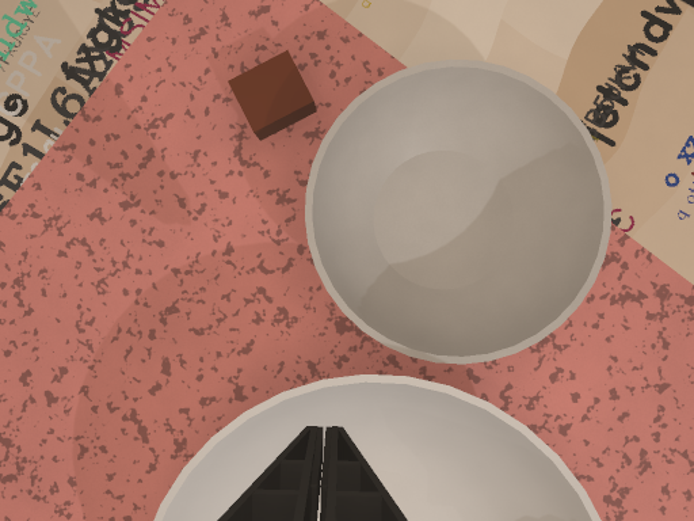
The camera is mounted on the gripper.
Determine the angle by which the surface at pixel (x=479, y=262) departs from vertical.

88°

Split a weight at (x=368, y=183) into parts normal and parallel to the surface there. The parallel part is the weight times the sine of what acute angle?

37°

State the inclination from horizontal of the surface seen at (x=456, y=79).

72°

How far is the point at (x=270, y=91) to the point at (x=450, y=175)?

0.091 m

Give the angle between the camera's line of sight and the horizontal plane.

88°

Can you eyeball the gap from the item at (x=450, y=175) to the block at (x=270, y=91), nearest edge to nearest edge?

0.025 m

